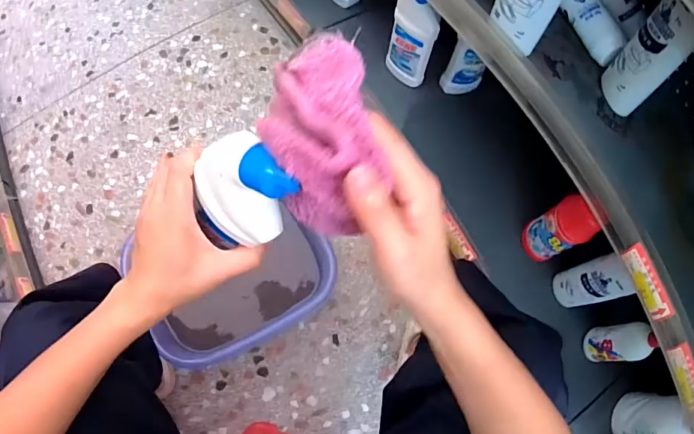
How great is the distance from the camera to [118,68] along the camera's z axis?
3.241 feet

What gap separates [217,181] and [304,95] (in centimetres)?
12.1

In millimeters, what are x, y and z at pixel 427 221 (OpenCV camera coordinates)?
(46, 2, 262)

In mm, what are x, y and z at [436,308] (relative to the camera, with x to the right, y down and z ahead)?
(58, 57, 283)

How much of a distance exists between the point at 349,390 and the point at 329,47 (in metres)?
0.733

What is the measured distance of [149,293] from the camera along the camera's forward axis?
0.328 m

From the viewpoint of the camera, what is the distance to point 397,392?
505mm

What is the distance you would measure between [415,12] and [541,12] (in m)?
0.286

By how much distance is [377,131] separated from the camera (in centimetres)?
24.7

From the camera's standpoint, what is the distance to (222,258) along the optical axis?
1.145 ft

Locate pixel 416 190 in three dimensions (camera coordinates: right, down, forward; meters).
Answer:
(0.040, -0.015, 0.260)

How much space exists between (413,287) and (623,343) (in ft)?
1.899

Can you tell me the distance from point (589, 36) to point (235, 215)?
505mm

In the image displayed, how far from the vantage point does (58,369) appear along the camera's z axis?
0.292 metres

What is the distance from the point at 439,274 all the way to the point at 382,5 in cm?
79.6

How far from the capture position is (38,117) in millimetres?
933

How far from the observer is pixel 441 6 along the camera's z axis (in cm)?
55.4

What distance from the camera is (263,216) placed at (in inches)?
13.01
